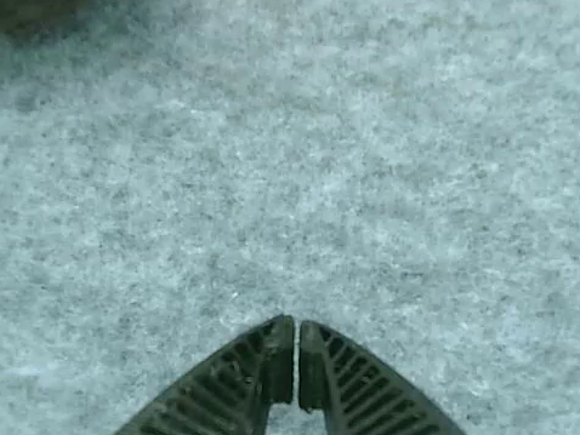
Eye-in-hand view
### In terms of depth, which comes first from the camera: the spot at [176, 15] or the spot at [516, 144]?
The spot at [516, 144].

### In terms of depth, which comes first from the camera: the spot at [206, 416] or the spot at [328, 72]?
The spot at [206, 416].

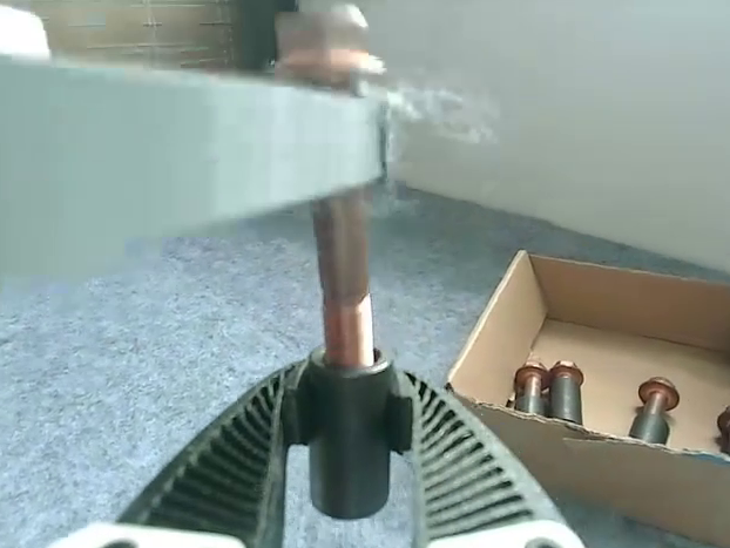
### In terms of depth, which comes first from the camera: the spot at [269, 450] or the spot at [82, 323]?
The spot at [269, 450].

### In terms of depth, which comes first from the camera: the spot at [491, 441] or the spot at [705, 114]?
The spot at [491, 441].

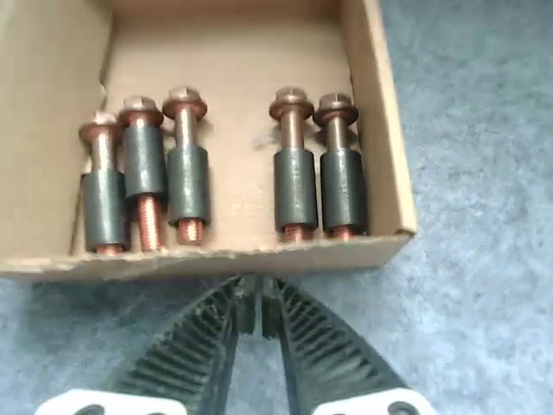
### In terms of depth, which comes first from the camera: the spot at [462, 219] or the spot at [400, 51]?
The spot at [462, 219].

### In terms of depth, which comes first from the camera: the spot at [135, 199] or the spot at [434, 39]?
The spot at [135, 199].

